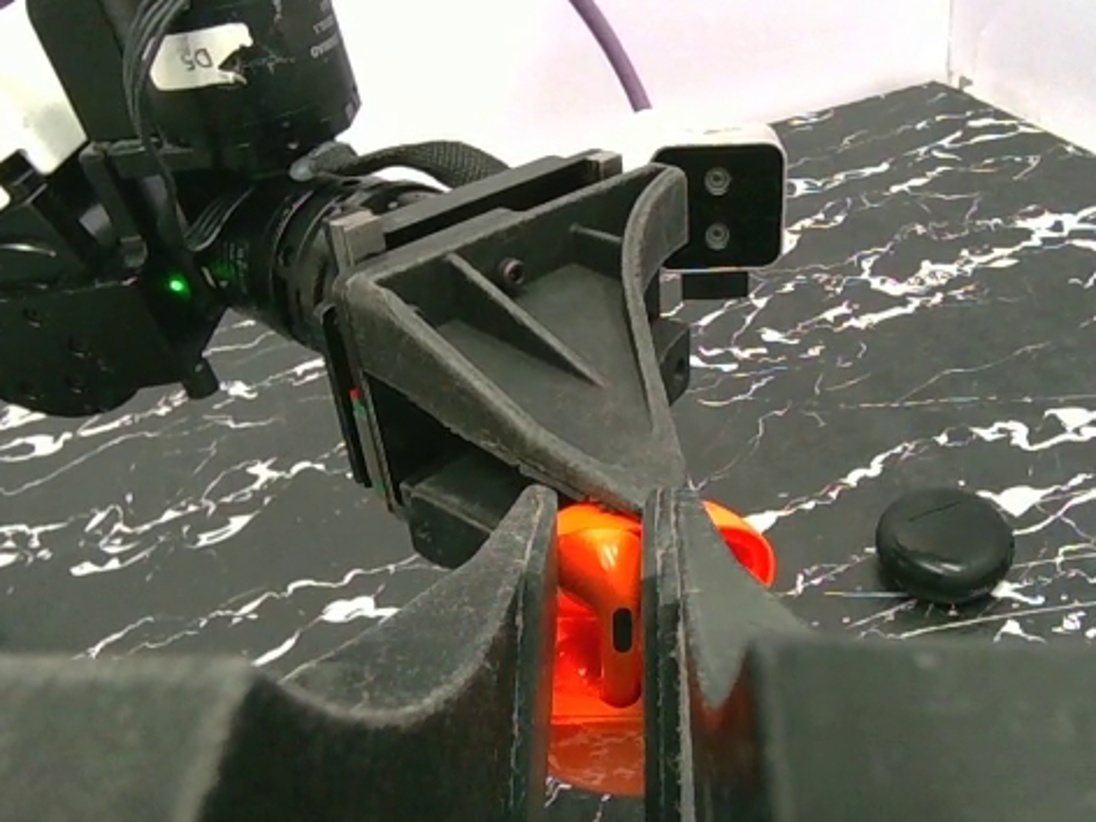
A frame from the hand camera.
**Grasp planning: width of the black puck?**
About 4.8 centimetres

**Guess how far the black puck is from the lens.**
About 32.9 centimetres

